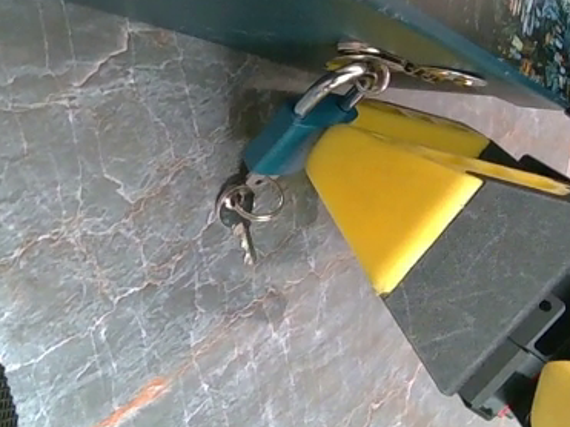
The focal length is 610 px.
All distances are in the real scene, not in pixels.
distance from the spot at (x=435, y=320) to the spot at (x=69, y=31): 10.5 cm
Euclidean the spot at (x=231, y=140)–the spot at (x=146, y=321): 5.6 cm
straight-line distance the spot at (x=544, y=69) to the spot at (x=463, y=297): 6.4 cm
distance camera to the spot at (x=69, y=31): 12.5 cm
